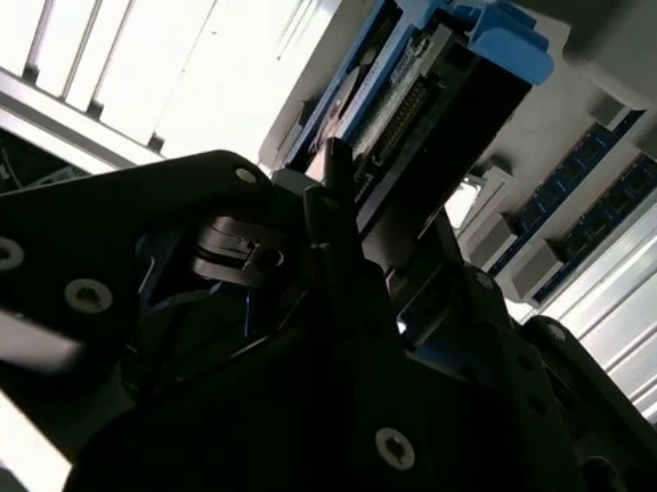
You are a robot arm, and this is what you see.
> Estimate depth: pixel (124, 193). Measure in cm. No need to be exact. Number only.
9
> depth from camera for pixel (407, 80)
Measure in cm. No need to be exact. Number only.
14
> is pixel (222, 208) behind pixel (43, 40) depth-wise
no
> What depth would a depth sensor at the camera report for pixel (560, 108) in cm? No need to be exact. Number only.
29
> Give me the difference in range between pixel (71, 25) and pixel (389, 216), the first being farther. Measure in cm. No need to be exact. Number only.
16
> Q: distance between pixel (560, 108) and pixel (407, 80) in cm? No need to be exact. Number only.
19
